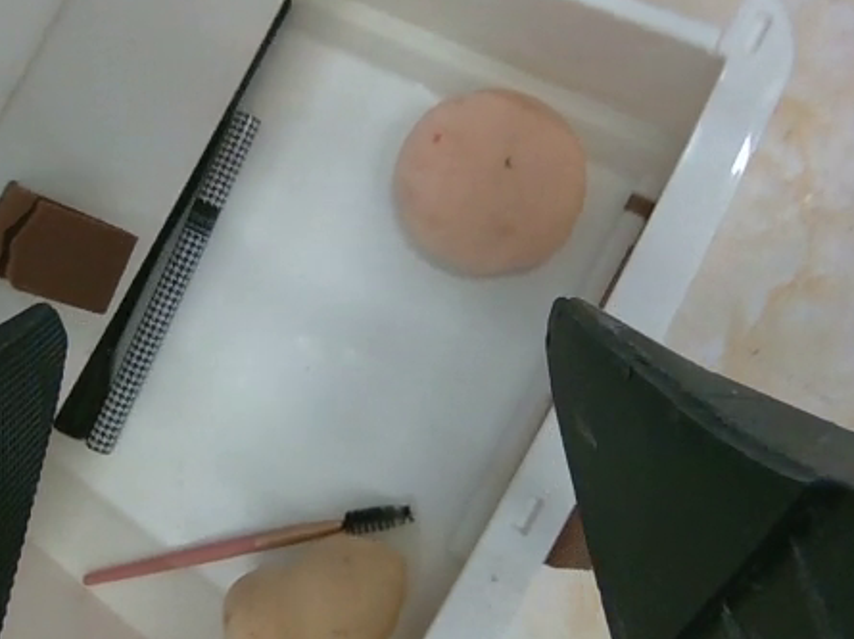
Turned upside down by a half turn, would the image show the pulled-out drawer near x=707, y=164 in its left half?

yes

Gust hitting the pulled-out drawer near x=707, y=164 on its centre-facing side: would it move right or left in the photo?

right

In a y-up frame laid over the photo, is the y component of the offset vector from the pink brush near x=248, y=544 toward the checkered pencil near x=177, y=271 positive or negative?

positive

